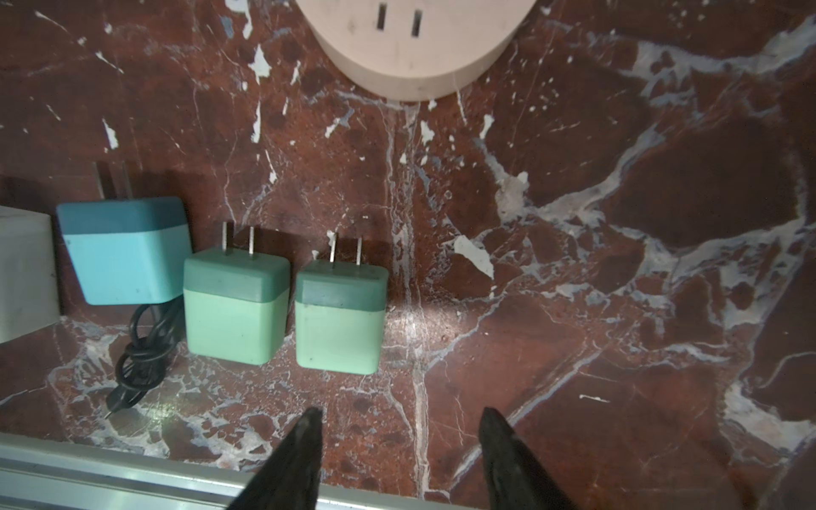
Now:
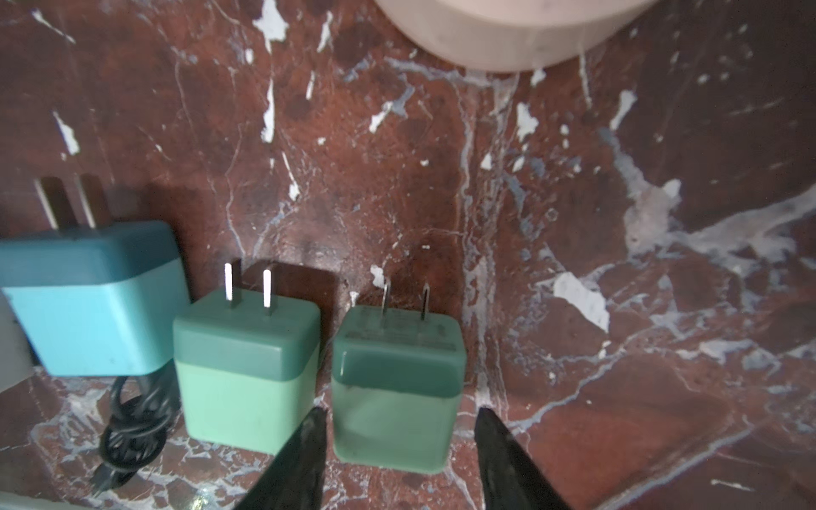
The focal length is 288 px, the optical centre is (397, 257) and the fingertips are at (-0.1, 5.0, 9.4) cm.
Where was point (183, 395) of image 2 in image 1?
[187, 317]
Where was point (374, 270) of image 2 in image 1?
[329, 234]
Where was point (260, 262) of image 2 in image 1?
[247, 227]
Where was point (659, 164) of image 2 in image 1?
[513, 161]
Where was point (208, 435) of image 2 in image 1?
[204, 349]
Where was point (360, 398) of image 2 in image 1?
[315, 313]
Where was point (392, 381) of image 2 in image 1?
[337, 301]
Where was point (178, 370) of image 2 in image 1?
[185, 297]
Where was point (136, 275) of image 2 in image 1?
[160, 229]
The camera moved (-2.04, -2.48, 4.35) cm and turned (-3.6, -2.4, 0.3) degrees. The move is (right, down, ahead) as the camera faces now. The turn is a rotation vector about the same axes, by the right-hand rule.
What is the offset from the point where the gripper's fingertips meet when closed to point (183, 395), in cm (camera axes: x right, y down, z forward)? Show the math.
In image 1: (187, 317)
Lens distortion: small
With the camera's turn undone = (187, 317) rotated by (3.6, 2.4, -0.3) degrees = (207, 298)
Disparity in y = 298 - 395 = -97 px
Pixels from centre = 298 - 257 = 41 px
Depth = (focal length * move down - pixels from centre * move ahead) / disparity = (288 * (-2.48) - 41 * 4.35) / (-97) = (-714.24 - 178.35) / (-97) = -892.59 / (-97) = 9.2 cm
Right of the camera ~ -6.9 cm
Down from the camera ~ 4.2 cm
Offset = (right, down, depth) - fingertips = (-6.9, 4.2, 9.2) - (-0.1, 5.0, 9.4) = (-6.8, -0.8, -0.2) cm
Between the fingers? no
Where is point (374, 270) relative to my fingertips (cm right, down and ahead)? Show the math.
In image 1: (329, 234)
Lens distortion: small
With the camera's turn undone = (329, 234) rotated by (3.6, 2.4, -0.3) degrees = (341, 216)
Disparity in y = 216 - 270 = -54 px
Pixels from centre = 216 - 257 = -41 px
Depth = (focal length * move down - pixels from centre * move ahead) / disparity = (288 * (-2.48) - (-41) * 4.35) / (-54) = (-714.24 - (-178.35)) / (-54) = -535.89 / (-54) = 9.9 cm
Right of the camera = (x - centre x) * depth / focal length = (374 - 397) * 9.9 / 288 = -0.8 cm
Down from the camera = (y - centre y) * depth / focal length = (270 - 257) * 9.9 / 288 = 0.4 cm
Offset = (right, down, depth) - fingertips = (-0.8, 0.4, 9.9) - (-0.1, 5.0, 9.4) = (-0.7, -4.6, 0.5) cm
Between the fingers? no
